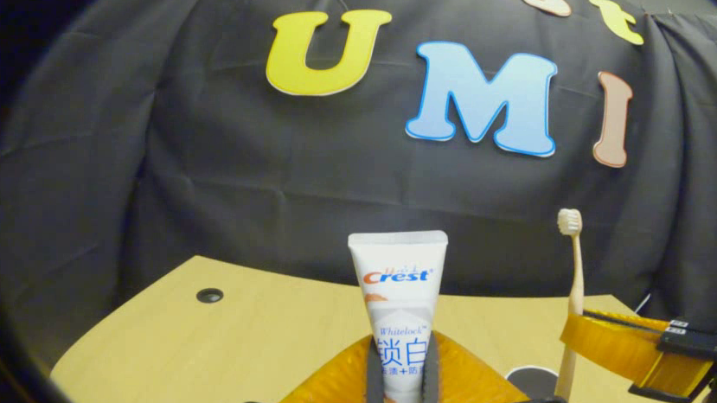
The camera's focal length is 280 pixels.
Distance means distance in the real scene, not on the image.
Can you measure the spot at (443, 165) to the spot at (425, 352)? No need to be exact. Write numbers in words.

sixty-seven centimetres

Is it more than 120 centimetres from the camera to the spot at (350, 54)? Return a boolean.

false

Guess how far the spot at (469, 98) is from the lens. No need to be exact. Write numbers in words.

sixty-seven centimetres

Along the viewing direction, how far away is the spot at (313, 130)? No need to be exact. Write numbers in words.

seventy-five centimetres

